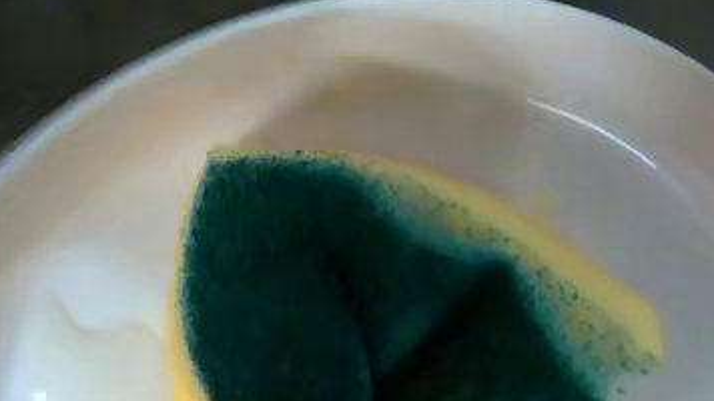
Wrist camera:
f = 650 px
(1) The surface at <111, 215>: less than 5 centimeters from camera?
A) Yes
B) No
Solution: B
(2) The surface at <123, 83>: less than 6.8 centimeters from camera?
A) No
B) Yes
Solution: A
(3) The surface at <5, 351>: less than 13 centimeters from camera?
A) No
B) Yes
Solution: B
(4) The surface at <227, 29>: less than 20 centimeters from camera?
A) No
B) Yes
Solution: B
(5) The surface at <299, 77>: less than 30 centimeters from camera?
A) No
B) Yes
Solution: B
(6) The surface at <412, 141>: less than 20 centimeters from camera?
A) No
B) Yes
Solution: B
